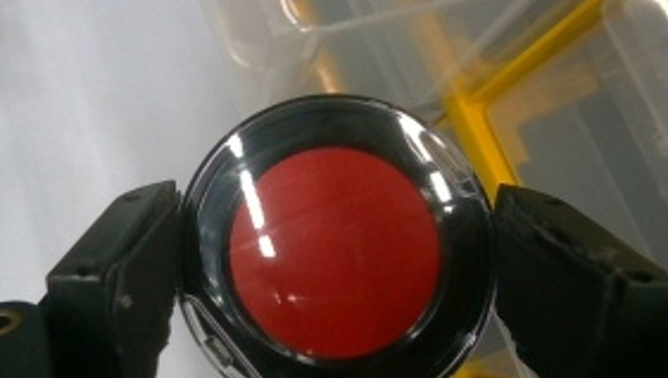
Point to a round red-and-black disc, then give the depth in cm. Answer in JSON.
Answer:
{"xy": [336, 255], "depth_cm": 8.3}

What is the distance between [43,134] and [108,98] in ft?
0.134

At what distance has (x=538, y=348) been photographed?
82 millimetres

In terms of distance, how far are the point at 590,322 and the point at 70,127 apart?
0.281m

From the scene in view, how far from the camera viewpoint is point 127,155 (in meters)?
0.283

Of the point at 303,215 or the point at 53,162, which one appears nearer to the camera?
the point at 303,215

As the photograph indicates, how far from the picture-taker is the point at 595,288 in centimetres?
7.0

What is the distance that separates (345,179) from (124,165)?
0.230 m

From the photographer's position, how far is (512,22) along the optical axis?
0.507ft

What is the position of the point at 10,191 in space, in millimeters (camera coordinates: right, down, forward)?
(-173, 1, 259)

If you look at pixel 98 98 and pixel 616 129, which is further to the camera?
pixel 98 98

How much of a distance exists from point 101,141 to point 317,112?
0.233 metres

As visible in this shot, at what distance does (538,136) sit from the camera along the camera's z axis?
0.187 meters

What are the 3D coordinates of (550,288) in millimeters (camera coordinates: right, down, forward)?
(32, 15, 79)

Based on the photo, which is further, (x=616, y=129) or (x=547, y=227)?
(x=616, y=129)

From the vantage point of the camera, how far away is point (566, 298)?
0.248 ft

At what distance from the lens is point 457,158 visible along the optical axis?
0.087 m

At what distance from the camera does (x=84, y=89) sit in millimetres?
287
